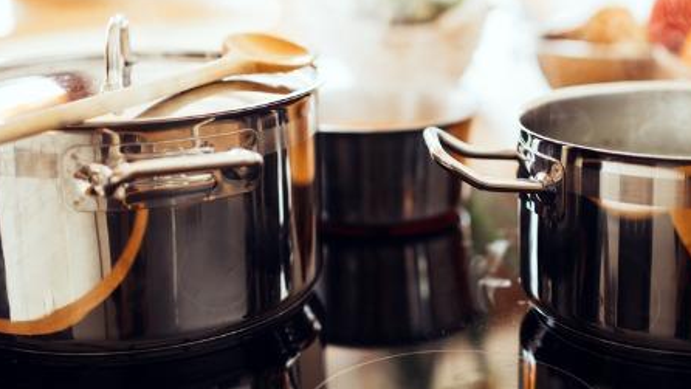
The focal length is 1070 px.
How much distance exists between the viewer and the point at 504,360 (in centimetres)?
61

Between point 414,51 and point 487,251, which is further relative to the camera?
point 414,51

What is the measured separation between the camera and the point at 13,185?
22.0 inches

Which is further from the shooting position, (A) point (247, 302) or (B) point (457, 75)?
(B) point (457, 75)

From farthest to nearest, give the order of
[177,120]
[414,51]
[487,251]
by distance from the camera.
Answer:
[414,51] > [487,251] > [177,120]

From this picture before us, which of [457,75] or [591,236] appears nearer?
[591,236]

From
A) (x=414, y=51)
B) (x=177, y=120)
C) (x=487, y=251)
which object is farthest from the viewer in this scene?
(x=414, y=51)

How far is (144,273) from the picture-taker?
567 mm

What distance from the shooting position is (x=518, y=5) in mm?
1655

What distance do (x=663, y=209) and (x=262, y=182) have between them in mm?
216

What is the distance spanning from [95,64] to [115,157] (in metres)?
0.20

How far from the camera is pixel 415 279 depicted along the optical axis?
0.75 m

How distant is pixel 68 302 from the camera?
0.57m

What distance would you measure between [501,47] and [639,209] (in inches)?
43.8

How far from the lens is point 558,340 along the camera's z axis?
0.63m

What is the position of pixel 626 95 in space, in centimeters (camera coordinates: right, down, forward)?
(19, -7, 72)

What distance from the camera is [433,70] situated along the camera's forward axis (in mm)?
1231

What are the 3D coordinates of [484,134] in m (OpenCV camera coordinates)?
(0.14, -0.06, 1.11)

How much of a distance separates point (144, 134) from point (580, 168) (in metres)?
0.22

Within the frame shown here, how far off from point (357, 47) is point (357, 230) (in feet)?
1.47

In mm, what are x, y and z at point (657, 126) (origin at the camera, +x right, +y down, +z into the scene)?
(215, -47, 729)

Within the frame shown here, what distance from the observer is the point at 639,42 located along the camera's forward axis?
1121 mm

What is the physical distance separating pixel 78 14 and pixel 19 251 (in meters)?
1.98
